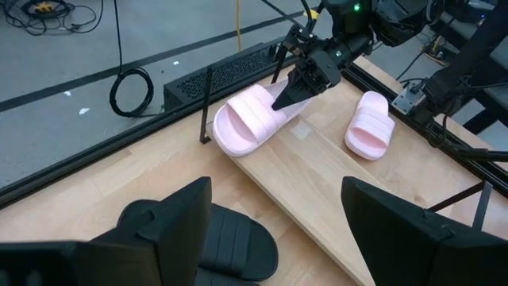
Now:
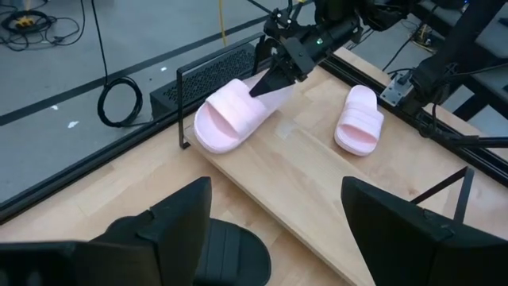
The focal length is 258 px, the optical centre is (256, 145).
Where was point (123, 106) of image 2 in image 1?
[134, 96]
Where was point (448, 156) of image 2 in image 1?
[456, 167]
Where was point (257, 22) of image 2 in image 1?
[271, 23]
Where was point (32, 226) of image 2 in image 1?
[52, 201]
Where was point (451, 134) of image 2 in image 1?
[460, 146]
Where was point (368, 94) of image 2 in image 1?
[380, 101]
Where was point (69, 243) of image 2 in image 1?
on the gripper
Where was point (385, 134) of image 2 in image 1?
[395, 141]
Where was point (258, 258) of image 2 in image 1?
[267, 249]
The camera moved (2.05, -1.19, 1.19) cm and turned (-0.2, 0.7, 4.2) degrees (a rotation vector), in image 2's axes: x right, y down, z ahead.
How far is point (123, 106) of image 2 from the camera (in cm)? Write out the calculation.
Match in image 1: (134, 96)
Lens distortion: small
Corrected for the turn = (134, 96) rotated by (0.2, -0.7, -4.2) degrees = (127, 104)
Parallax in x = 127 - 123 = 4 px, too small to triangulate
Estimated depth ≈ 164.4 cm
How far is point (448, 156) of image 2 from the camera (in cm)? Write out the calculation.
Match in image 1: (456, 167)
Lens distortion: small
Corrected for the turn = (456, 167) rotated by (0.2, -0.7, -4.2) degrees = (452, 151)
Parallax in y = 151 - 156 = -5 px, too small to triangulate
Estimated depth ≈ 70.3 cm
